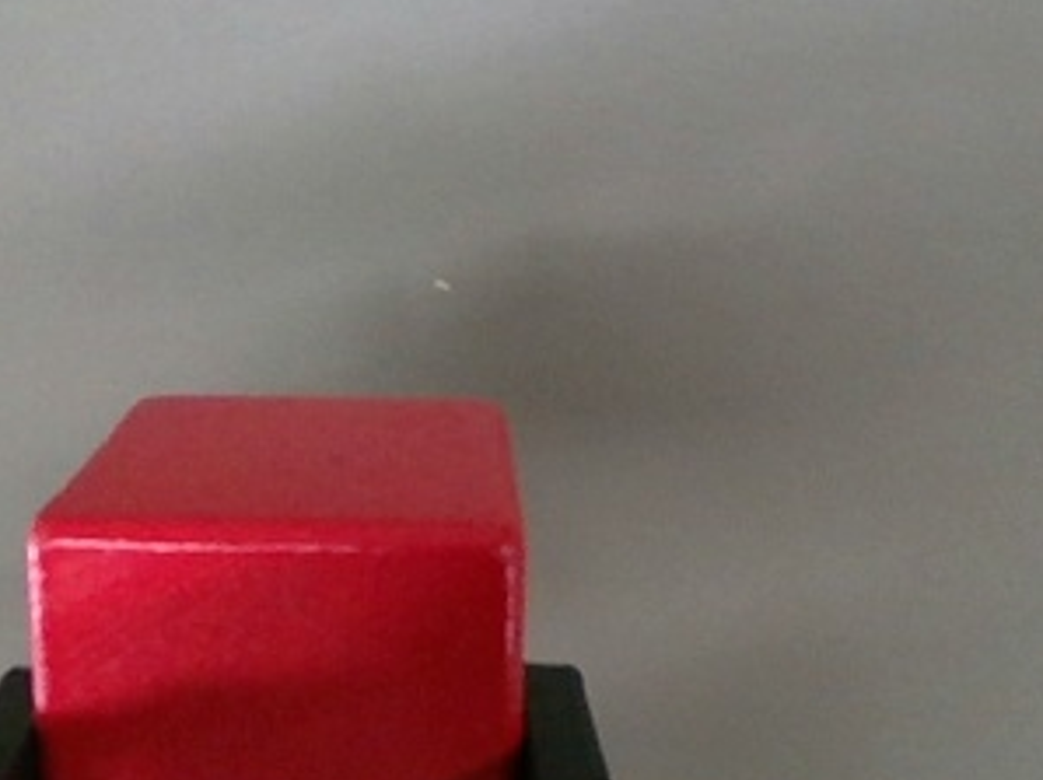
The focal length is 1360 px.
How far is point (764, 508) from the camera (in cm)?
36.0
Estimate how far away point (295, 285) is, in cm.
35.8
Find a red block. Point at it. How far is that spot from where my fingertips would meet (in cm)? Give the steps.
Where the fingertips would meet: at (286, 737), depth ≈ 16.4 cm
Red block: at (278, 578), depth ≈ 13.4 cm
Ahead = object depth - fingertip depth = 13.4 - 16.4 = -3.0 cm
Right of the fingertips ≈ 0.1 cm
Down from the fingertips ≈ -2.7 cm
Straight-line distance = sqrt(ahead^2 + right^2 + down^2) = sqrt((-3.0)^2 + 0.1^2 + (-2.7)^2) = 4.0 cm
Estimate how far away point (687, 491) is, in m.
0.36
